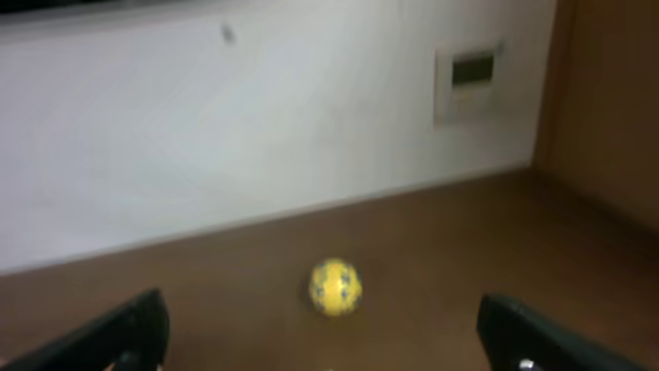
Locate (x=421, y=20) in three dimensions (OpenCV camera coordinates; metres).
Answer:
(0.159, -0.274, 0.556)

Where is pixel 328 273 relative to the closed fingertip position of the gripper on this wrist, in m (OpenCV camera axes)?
(0.003, 0.073, 0.310)

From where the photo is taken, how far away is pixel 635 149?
51.1 cm

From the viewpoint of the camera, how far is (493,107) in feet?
2.138

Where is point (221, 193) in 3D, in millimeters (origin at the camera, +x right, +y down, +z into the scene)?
(-195, 17, 622)

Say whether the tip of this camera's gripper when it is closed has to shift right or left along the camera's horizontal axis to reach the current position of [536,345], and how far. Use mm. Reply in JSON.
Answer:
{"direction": "right", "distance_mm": 45}

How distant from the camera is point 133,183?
0.583m

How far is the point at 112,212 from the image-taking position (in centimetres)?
59.9

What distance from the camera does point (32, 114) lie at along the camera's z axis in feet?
1.668

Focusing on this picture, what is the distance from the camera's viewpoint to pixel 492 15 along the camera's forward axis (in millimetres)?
576

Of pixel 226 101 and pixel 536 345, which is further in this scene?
pixel 226 101

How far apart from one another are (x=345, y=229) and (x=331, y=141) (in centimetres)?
16.2

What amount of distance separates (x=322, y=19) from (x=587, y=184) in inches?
21.76

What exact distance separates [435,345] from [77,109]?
0.608 m

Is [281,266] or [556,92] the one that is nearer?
[281,266]

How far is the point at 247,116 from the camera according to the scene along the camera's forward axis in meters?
0.570

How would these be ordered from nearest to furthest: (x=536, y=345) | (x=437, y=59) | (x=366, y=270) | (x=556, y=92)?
(x=536, y=345)
(x=366, y=270)
(x=437, y=59)
(x=556, y=92)

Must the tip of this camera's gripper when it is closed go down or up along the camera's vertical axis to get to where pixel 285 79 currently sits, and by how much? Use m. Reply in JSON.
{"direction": "up", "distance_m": 0.208}

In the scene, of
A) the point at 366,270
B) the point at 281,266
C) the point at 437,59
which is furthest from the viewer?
the point at 437,59

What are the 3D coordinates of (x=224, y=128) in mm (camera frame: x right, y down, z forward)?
(-174, -96, 572)

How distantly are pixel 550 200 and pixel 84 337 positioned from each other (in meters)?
0.697

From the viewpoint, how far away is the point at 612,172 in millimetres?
554

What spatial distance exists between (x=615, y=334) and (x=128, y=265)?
2.275 ft

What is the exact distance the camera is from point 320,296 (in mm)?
398

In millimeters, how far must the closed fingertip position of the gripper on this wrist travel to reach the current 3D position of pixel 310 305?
375

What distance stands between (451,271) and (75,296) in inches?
22.73

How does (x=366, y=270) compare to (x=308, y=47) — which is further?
(x=308, y=47)
